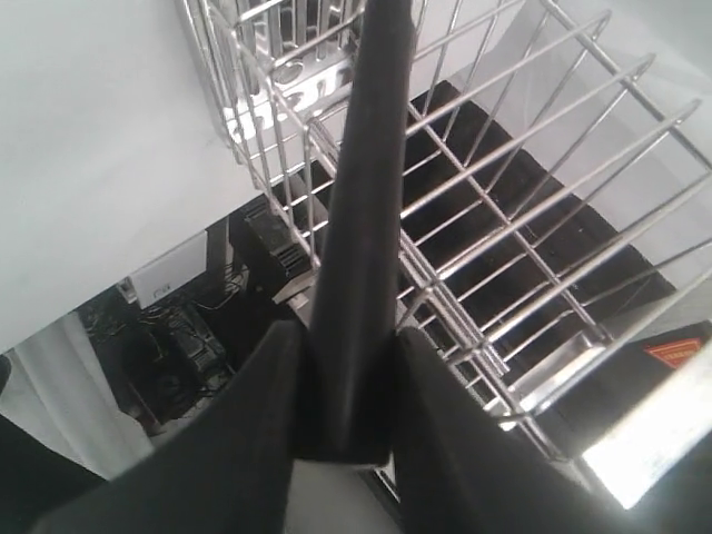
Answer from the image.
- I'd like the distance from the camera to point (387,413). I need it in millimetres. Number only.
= 96
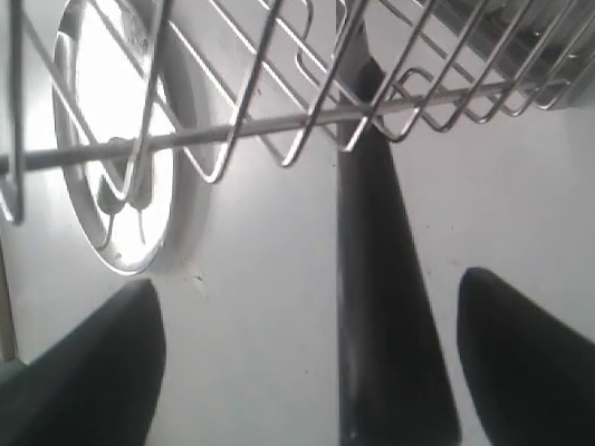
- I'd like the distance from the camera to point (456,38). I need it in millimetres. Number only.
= 235
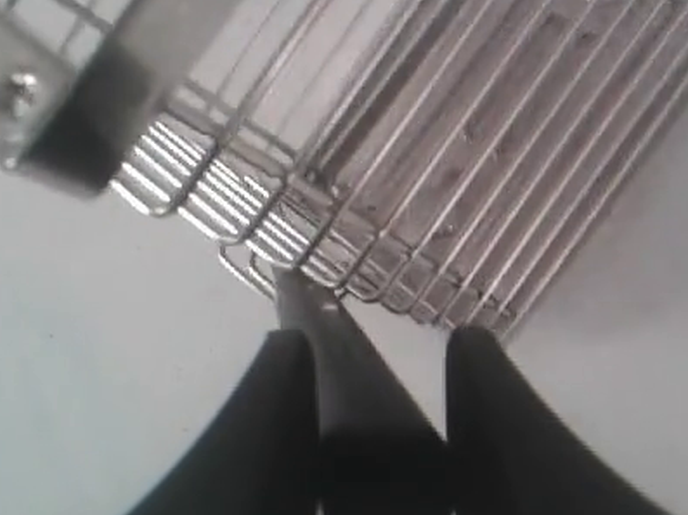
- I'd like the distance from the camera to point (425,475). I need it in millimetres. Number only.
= 82
